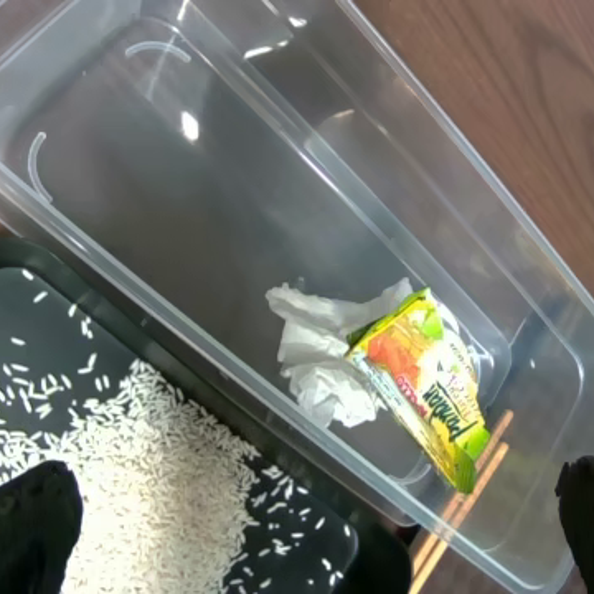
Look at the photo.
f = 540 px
Where is the white tissue at (335, 398) left-right relative to the gripper fingers, and how far, in inches? Just the number. Positive means right.

0.4

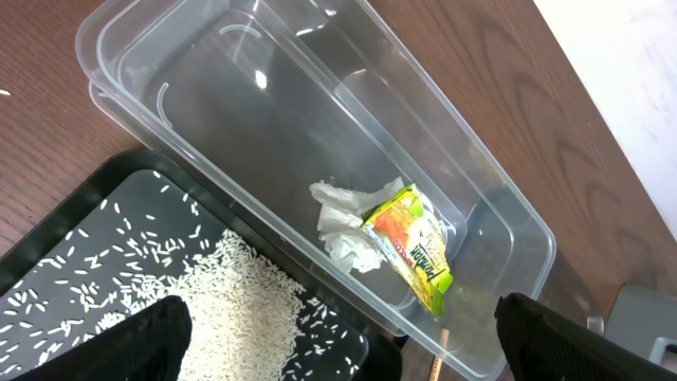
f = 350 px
Where is the white tissue at (349, 248) left-right relative to the gripper fingers, and how far, in inches? Just the number. Positive means right.

0.3

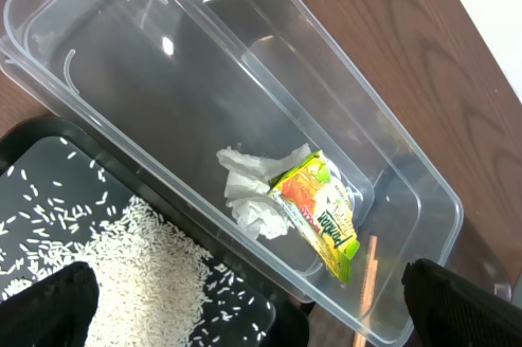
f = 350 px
Where is the white tissue at (261, 220) left-right relative to the gripper fingers, and how far, in inches? Just the number. Positive means right.

0.4

